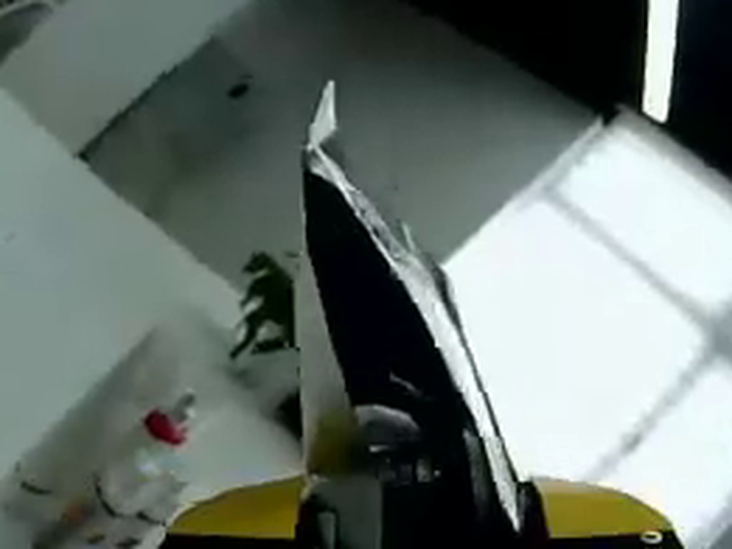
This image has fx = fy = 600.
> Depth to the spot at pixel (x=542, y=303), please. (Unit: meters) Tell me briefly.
Around 2.63 metres.
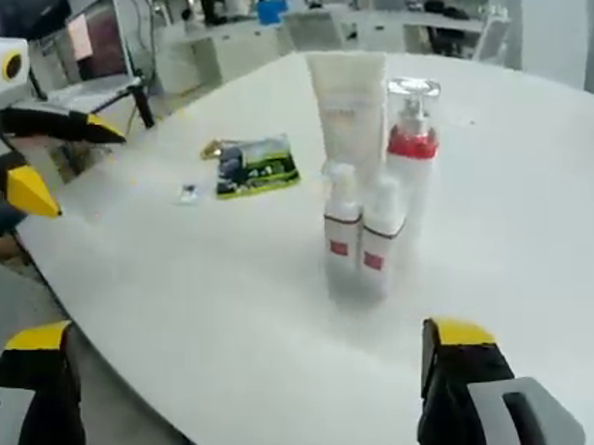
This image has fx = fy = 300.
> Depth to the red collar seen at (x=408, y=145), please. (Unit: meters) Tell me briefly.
Around 0.20 metres.
